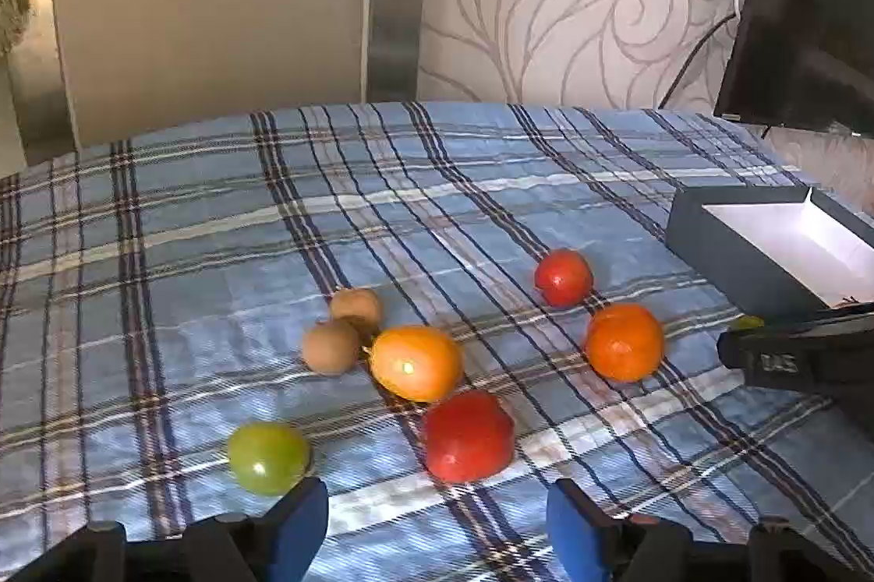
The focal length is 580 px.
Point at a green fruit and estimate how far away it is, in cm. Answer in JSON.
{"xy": [268, 455], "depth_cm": 19.6}
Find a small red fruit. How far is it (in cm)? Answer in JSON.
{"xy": [562, 276], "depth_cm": 29.5}
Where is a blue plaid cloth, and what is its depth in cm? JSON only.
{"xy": [128, 301], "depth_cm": 28.0}
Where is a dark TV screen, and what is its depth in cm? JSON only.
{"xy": [844, 13], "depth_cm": 65.3}
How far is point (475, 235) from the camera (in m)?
0.356
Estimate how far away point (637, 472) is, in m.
0.228
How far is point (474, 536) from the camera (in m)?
0.202
